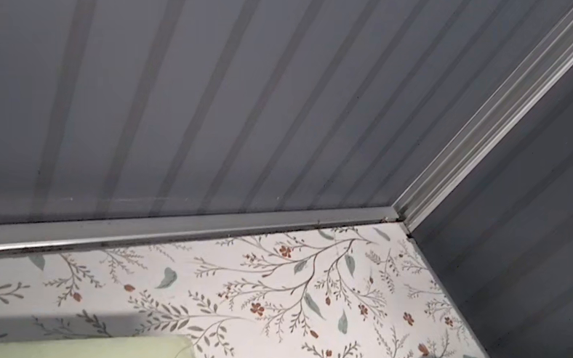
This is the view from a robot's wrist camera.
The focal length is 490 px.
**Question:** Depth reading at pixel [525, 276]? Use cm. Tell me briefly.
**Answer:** Depth: 65 cm.

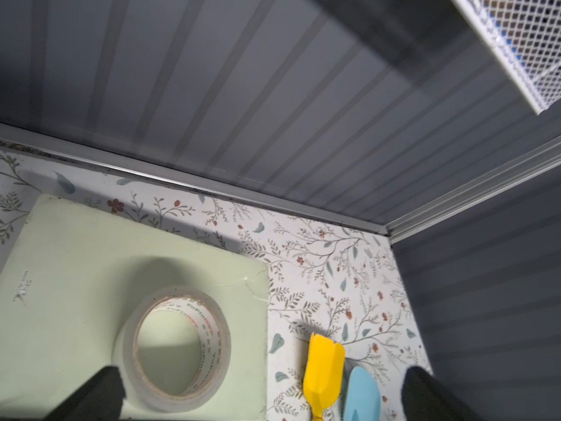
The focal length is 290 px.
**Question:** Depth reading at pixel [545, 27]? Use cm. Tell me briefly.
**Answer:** Depth: 21 cm.

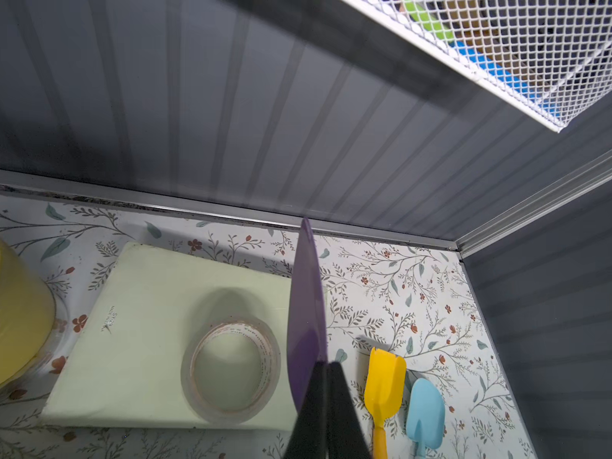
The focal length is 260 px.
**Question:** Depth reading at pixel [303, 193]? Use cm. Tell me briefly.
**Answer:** Depth: 47 cm.

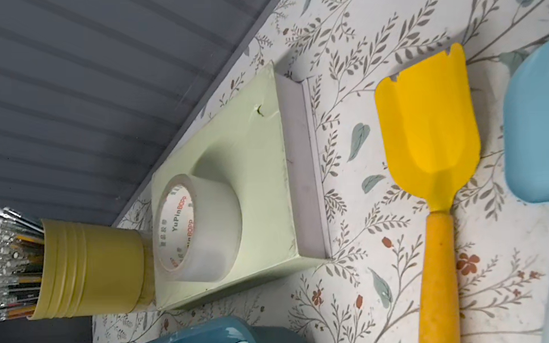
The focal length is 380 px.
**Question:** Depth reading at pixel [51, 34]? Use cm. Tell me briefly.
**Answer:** Depth: 51 cm.

